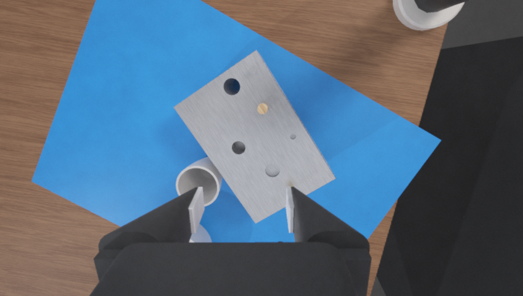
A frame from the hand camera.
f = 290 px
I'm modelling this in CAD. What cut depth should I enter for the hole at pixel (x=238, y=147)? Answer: 3 centimetres.
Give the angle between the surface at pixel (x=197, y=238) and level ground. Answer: 86°.
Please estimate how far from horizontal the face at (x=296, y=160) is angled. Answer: 0°.
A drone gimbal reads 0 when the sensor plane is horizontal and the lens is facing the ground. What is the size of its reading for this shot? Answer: 15°.
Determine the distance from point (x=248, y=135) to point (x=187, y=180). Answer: 12 centimetres.
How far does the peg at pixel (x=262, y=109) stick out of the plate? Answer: 1 centimetre.
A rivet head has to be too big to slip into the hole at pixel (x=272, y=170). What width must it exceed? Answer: 2 centimetres.
